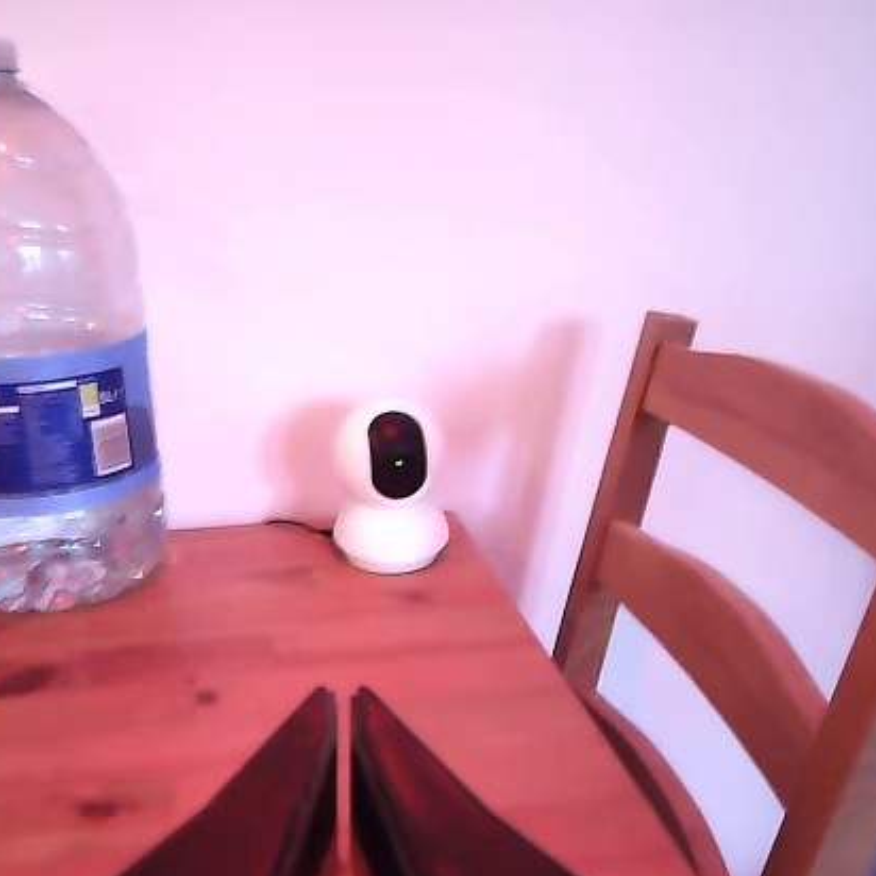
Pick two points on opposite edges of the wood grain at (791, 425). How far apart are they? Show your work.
Real size ≈ 6.3 cm
Edge pixels: (760, 475), (821, 380)
Apparent size = sqrt((821 - 760)^2 + (475 - 380)^2) = 113 px
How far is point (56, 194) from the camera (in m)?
0.57
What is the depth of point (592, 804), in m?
0.45
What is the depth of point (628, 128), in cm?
69.9
